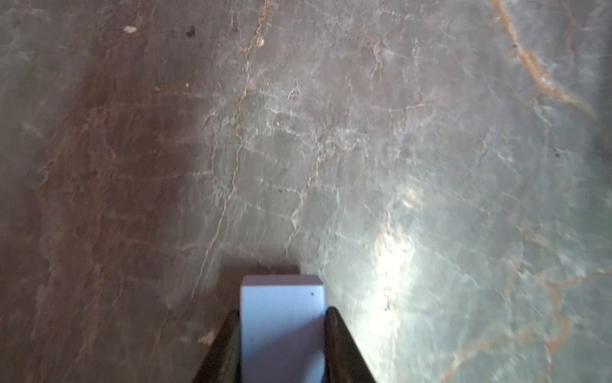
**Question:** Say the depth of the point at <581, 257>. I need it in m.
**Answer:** 0.130 meters

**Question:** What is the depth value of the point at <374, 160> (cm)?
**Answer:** 12.4 centimeters

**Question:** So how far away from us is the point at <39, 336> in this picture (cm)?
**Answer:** 10.4 centimeters

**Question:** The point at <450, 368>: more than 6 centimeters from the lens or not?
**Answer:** yep

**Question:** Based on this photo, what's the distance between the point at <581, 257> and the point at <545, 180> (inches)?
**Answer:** 1.4 inches

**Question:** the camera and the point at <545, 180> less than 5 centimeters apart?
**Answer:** nope

